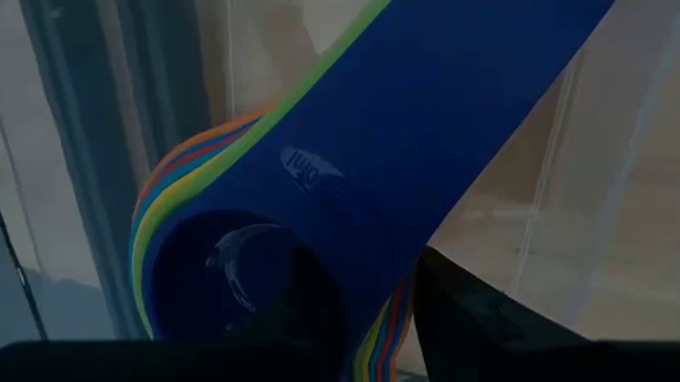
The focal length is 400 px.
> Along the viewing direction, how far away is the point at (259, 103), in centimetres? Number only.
16.0
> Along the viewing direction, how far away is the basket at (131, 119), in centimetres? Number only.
16.6
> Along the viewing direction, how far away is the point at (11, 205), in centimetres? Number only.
25.6
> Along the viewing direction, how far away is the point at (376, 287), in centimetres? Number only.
8.5
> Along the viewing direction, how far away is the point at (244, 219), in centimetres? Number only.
9.5
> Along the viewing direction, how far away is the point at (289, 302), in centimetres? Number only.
7.0
